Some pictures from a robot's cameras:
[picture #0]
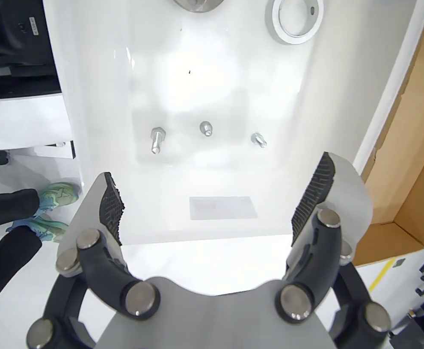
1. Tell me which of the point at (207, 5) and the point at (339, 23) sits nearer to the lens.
point at (207, 5)
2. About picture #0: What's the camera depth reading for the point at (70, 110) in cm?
10.2
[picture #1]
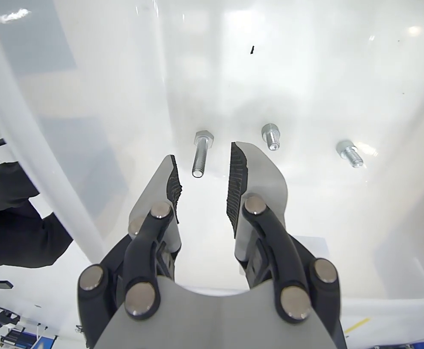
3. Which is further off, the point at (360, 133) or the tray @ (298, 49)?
point at (360, 133)
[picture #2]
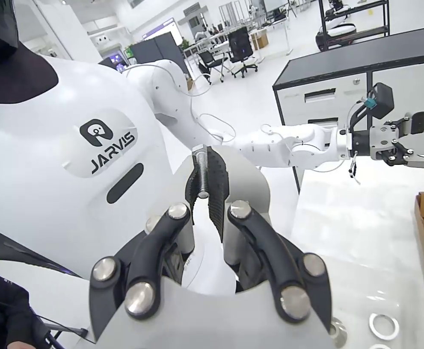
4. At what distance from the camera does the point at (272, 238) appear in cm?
7.7
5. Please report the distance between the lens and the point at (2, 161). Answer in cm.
20.4
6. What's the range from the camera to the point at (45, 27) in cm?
358.4
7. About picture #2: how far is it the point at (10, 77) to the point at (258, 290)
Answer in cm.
35.4
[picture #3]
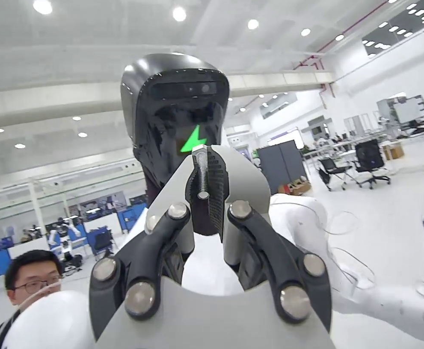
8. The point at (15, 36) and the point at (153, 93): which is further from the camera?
point at (15, 36)
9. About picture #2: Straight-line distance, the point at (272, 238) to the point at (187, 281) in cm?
40.0
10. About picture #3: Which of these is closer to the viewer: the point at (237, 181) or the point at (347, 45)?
point at (237, 181)
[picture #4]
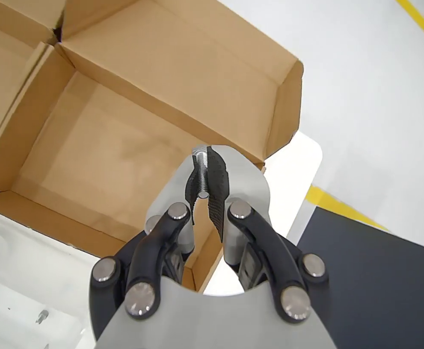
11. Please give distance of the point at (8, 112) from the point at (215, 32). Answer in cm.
33.2
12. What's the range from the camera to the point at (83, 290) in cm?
33.4
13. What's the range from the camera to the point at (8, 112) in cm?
23.5
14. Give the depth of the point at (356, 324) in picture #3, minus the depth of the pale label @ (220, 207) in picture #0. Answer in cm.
109.4
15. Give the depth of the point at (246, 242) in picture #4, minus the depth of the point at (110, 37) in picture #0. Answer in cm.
-7.9
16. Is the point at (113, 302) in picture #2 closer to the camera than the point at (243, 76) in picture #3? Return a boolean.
true
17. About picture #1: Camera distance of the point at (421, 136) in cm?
13.7
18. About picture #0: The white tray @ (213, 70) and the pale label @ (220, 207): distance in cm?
12.9
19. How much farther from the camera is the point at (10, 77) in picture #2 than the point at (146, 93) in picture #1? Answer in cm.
10.3
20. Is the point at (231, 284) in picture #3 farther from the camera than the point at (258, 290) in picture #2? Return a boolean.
true
